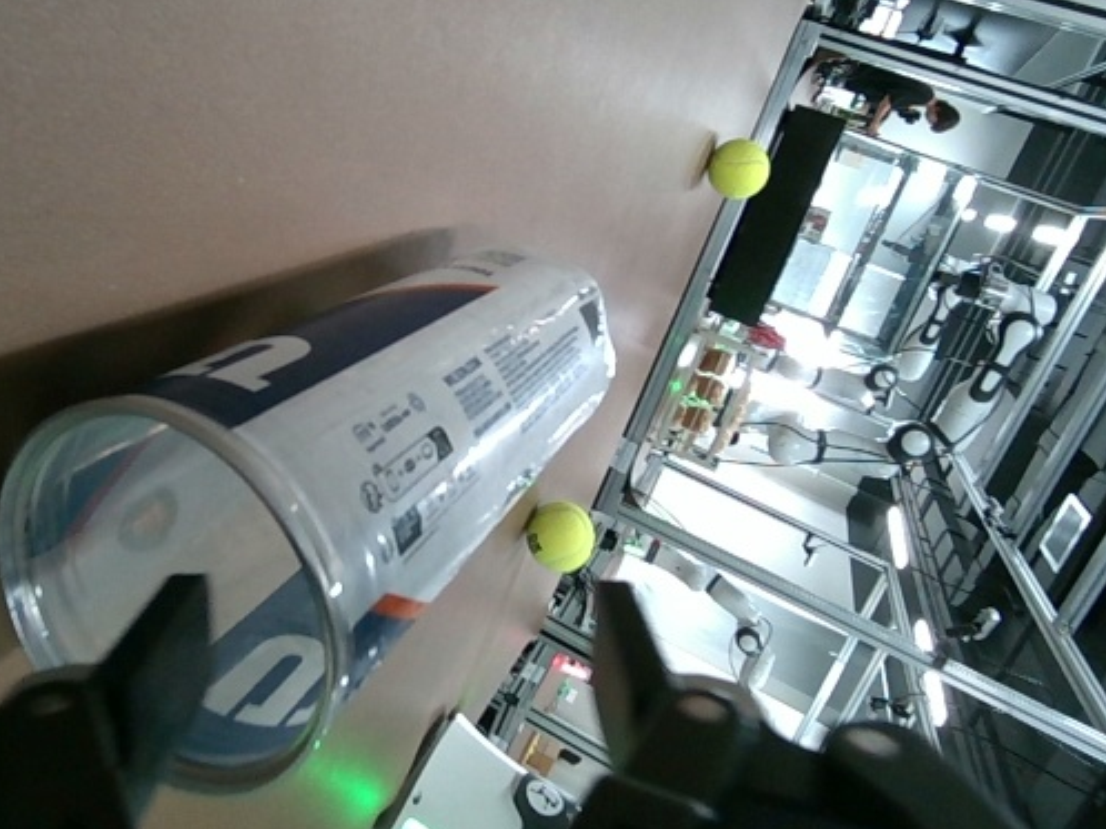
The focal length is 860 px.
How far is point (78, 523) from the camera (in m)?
0.17
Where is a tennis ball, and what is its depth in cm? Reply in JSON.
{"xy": [560, 530], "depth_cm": 83.4}
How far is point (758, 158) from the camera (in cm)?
95.5
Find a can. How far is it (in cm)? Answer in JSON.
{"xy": [323, 465], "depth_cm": 15.0}
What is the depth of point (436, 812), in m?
0.77
